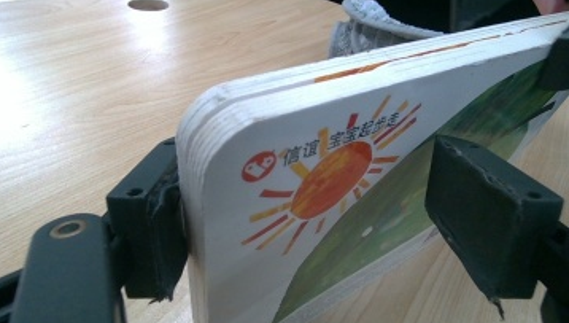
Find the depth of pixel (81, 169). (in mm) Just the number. 213
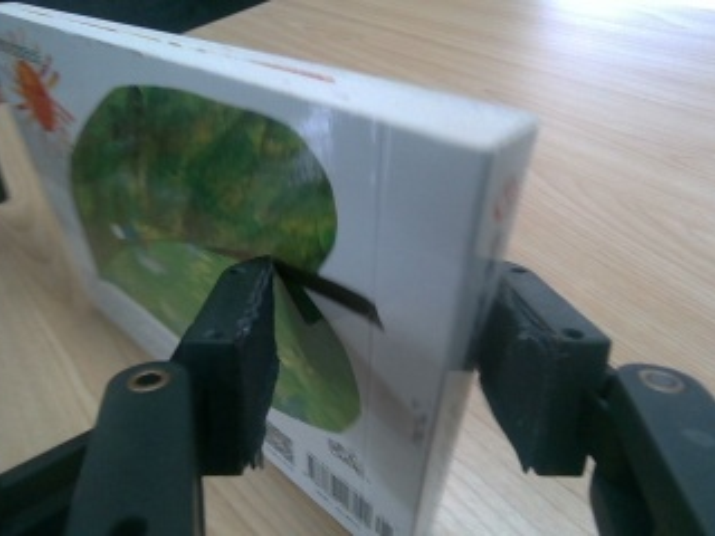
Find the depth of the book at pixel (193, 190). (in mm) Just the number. 103
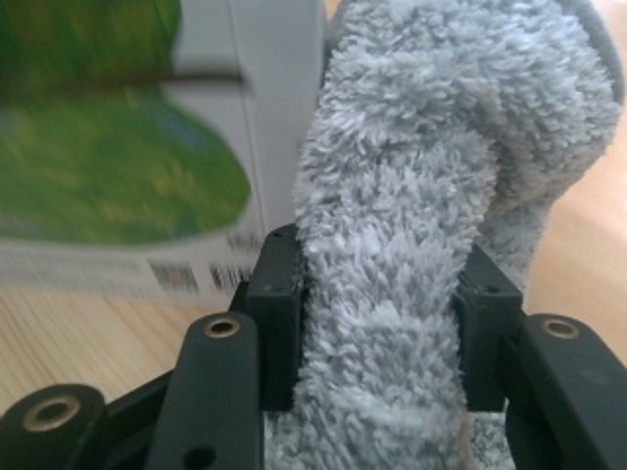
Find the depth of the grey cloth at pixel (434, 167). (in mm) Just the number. 76
